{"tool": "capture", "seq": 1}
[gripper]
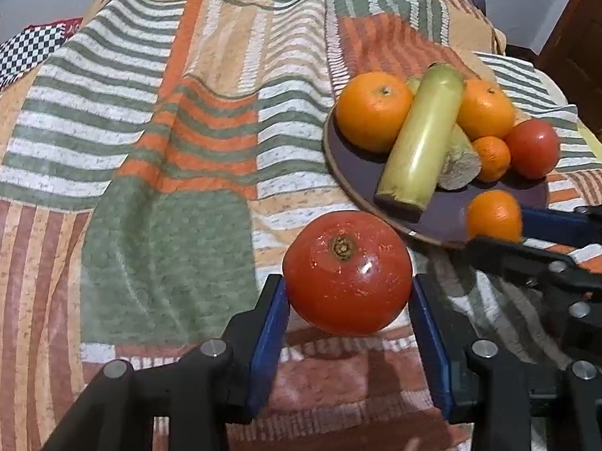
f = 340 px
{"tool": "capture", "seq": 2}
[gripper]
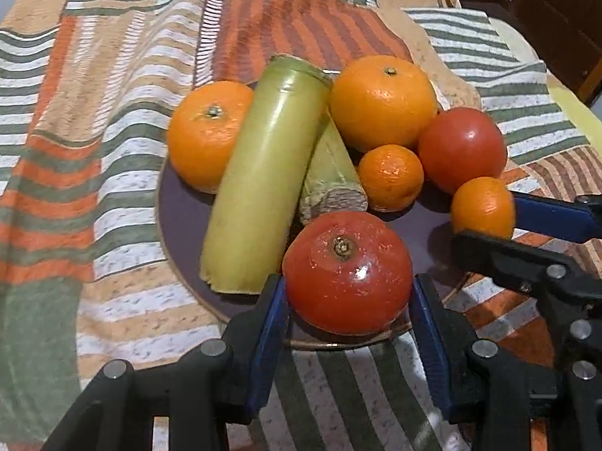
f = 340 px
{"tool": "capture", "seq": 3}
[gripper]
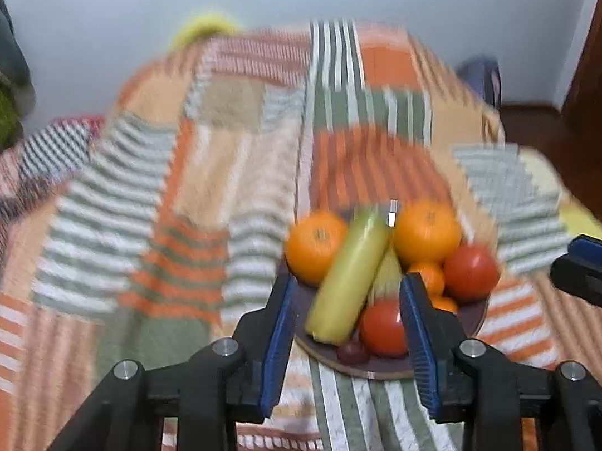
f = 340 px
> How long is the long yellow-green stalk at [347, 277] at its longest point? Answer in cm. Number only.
10.9
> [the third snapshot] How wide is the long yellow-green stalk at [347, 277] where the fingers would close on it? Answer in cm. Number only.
3.5
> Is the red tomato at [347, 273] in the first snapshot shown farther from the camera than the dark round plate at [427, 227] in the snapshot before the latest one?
no
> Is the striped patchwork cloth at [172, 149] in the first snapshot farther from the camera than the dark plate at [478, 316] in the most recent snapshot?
no
